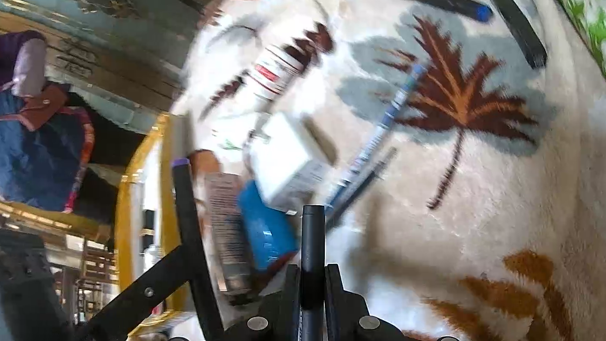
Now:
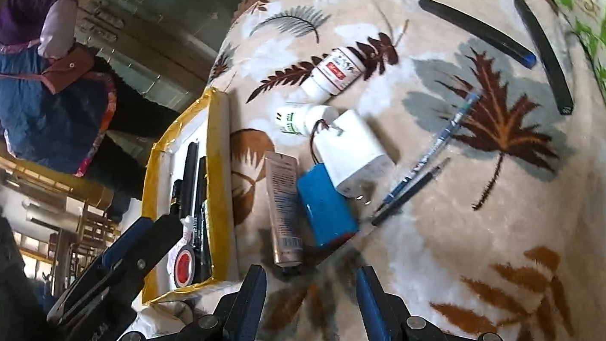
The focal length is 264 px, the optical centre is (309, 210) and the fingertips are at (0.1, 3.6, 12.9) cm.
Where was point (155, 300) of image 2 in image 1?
[133, 333]
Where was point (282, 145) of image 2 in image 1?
[229, 162]
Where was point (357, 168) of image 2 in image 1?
[286, 178]
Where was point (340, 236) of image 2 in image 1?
[280, 258]
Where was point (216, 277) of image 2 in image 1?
[176, 308]
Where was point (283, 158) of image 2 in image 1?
[222, 177]
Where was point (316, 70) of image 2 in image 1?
[247, 77]
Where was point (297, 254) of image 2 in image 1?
[244, 280]
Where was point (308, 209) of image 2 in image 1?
[248, 230]
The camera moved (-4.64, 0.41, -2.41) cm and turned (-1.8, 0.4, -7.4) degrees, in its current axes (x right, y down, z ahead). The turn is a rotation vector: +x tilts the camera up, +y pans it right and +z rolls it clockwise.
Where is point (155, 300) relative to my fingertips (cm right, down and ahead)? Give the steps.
Same point in image 1: (133, 333)
Lens distortion: too large to triangulate
Depth by eye ~ 26.9 cm
Right of the camera ~ -18.6 cm
Down from the camera ~ 10.9 cm
From the fingertips = (right, down, depth) - fingertips = (-18.6, 10.9, 26.9) - (0.1, 3.6, 12.9) = (-18.7, 7.3, 14.0) cm
Between the fingers? no
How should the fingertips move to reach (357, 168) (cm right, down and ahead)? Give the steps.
Same point in image 1: (286, 178)
Lens distortion: small
Without the rotation = (286, 178) rotated by (1.8, -0.4, 7.4) degrees = (289, 167)
Disparity in x = 289 - 357 = -68 px
Pixels from centre = 289 - 309 = -20 px
Depth = (focal length * move right - pixels from centre * move ahead) / disparity = (264 * (-4.64) - (-20) * (-2.41)) / (-68) = (-1224.96 - 48.2) / (-68) = -1273.16 / (-68) = 18.7 cm
Right of the camera ~ 3.5 cm
Down from the camera ~ -3.1 cm
From the fingertips = (right, down, depth) - fingertips = (3.5, -3.1, 18.7) - (0.1, 3.6, 12.9) = (3.4, -6.7, 5.8) cm
Between the fingers? no
